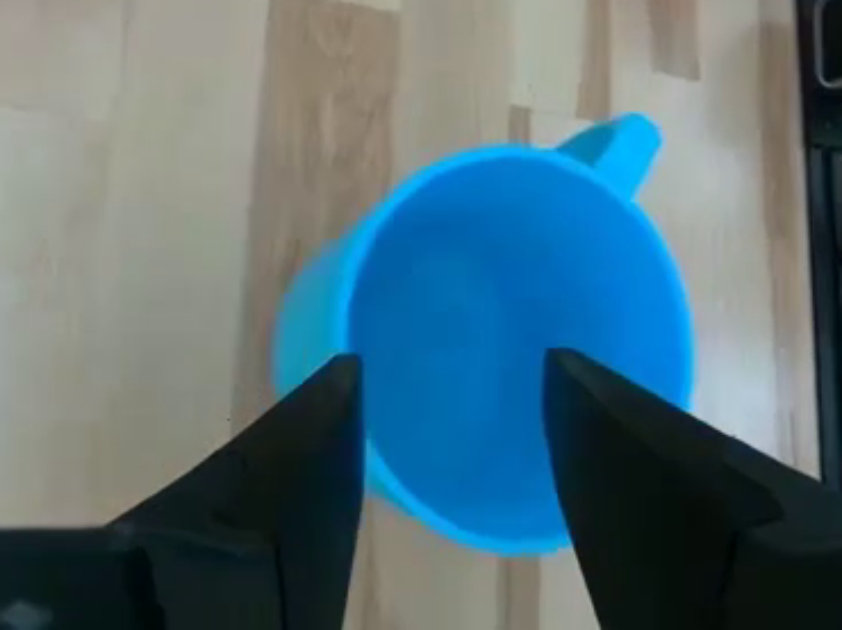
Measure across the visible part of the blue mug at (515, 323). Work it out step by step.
Physical span: about 8.4 cm
Edges: (487, 147), (552, 552)
Apparent span = sqrt((552 - 487)^2 + (552 - 147)^2) = 410 px
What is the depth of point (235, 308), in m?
0.226
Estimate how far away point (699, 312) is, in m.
0.283
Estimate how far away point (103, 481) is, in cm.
20.6
